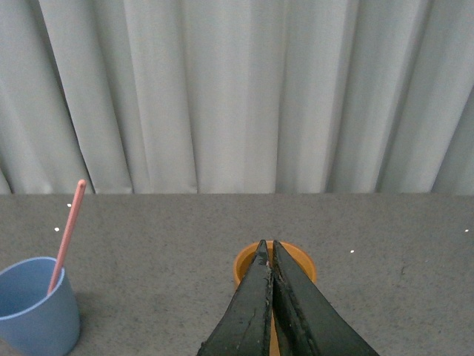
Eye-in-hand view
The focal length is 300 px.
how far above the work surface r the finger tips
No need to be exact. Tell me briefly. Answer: The tips are 28 cm up.
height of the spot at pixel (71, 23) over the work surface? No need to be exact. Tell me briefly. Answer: Its height is 33 cm.
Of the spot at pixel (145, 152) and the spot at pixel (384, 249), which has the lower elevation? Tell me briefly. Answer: It's the spot at pixel (384, 249).
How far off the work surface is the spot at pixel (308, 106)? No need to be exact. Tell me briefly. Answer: It's 18 cm up.
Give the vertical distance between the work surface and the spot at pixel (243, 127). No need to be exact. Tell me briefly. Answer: It's 15 cm up.
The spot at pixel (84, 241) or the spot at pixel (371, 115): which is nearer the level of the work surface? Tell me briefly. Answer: The spot at pixel (84, 241) is lower.
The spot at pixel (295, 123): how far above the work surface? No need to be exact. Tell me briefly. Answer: It's 14 cm up.
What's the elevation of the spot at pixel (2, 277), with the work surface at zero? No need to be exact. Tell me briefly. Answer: It's 10 cm up.
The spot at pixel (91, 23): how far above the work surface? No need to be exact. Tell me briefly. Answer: Its height is 33 cm.
